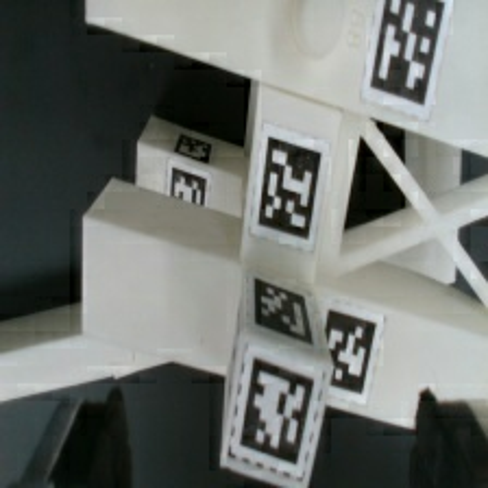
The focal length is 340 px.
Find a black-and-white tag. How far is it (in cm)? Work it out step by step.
Pixel: (408, 38)
Edges: (369, 45), (442, 60)
Span in the image = √((442 - 369)² + (60 - 45)²) = 75 px
Actual span ≈ 2.4 cm
Depth = focal length · actual span / span in the image = 340 · 2.4 / 75 = 10.9 cm
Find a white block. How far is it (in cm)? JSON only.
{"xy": [162, 275], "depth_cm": 13.0}
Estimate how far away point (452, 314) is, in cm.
14.1
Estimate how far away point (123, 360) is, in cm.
21.3
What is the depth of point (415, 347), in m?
0.138
